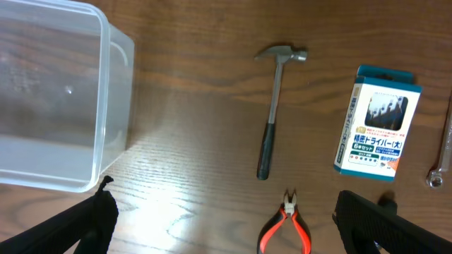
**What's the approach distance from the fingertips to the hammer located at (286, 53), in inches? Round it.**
9 in

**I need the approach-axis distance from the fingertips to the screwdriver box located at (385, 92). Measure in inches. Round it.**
8 in

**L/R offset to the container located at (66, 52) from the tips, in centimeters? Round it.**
left: 21 cm

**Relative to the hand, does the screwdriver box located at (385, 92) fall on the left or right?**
right

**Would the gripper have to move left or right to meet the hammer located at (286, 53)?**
right

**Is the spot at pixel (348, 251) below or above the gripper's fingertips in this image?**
below

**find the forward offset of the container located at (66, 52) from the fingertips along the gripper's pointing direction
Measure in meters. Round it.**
0.25 m

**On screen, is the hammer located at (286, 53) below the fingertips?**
no

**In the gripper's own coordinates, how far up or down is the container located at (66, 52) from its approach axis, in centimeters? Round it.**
up: 3 cm

